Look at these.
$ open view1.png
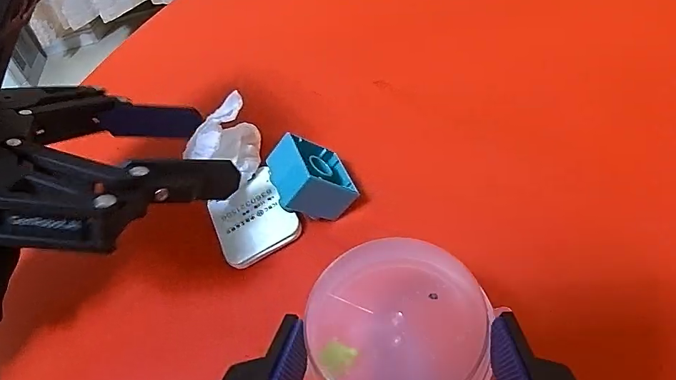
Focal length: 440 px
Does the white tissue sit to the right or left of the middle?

left

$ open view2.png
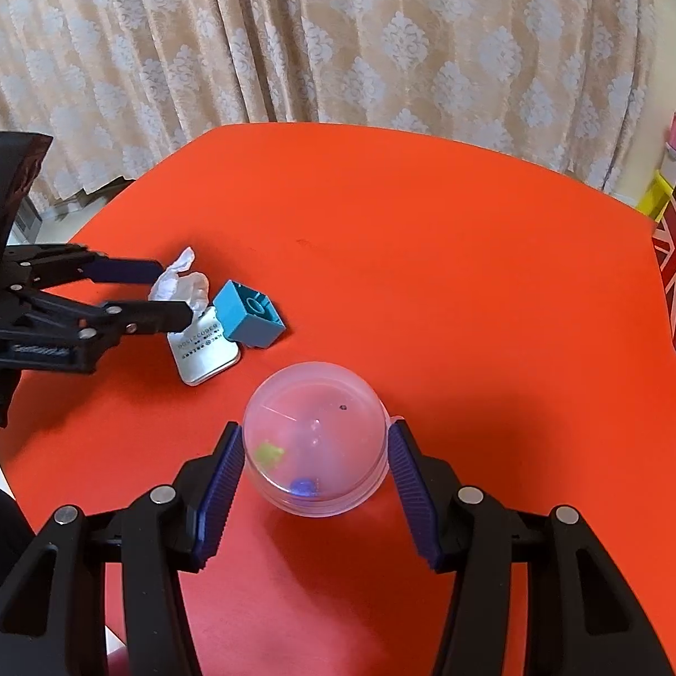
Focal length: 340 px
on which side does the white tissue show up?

left

